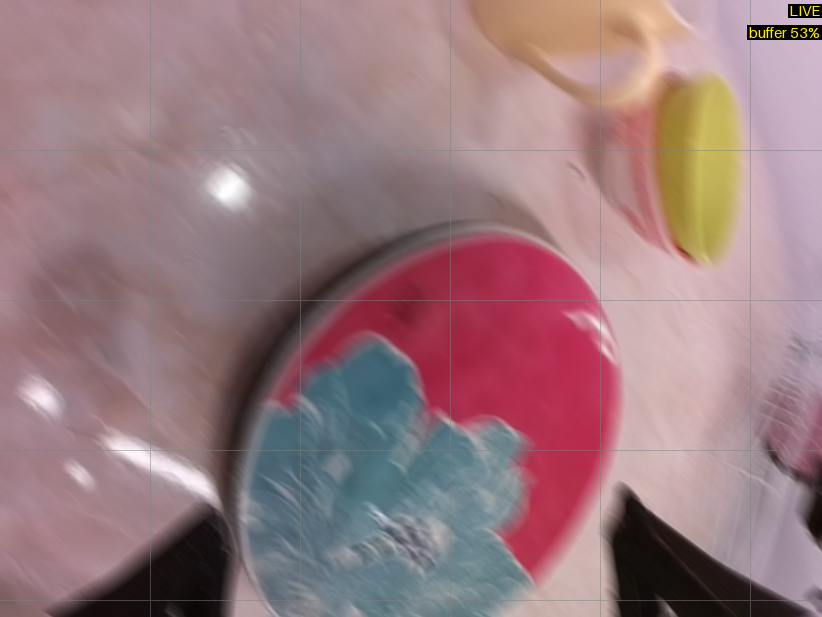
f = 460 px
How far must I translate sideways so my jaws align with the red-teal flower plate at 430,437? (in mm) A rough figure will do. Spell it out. seven millimetres to the right
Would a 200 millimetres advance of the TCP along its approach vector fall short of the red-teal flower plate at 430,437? no
